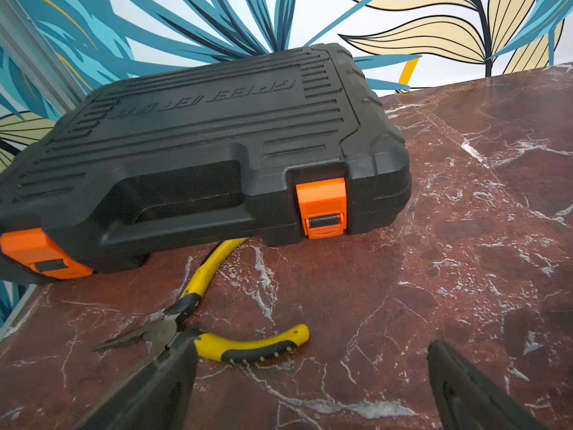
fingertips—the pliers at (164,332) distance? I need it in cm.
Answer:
14.0
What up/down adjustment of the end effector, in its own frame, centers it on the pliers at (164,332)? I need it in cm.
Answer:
down: 6.5
